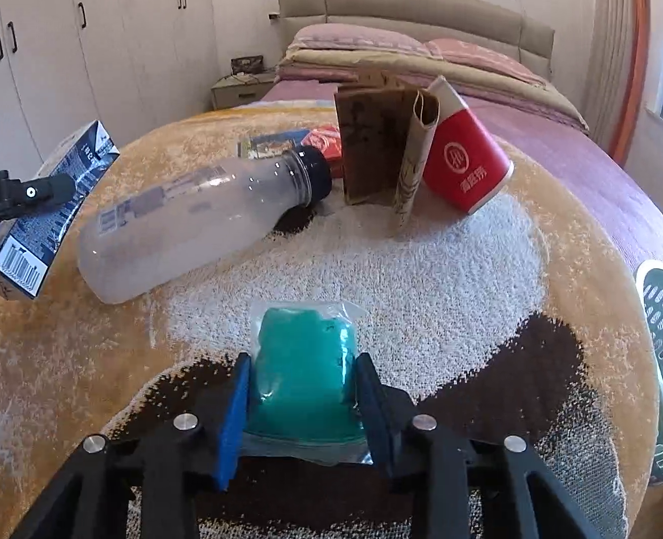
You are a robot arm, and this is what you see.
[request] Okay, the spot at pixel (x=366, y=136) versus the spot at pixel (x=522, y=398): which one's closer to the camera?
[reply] the spot at pixel (x=522, y=398)
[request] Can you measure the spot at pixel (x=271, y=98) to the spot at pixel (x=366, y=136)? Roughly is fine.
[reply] 110 cm
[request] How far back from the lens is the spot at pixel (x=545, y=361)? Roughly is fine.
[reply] 13 cm
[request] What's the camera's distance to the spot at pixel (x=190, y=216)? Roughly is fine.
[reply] 15 cm
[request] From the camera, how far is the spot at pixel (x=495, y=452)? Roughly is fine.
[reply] 6 cm
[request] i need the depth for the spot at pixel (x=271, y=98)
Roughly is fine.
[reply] 106 cm
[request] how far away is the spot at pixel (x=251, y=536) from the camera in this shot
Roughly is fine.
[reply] 8 cm
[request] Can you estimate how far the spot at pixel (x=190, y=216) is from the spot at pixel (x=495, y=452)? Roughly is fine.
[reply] 16 cm
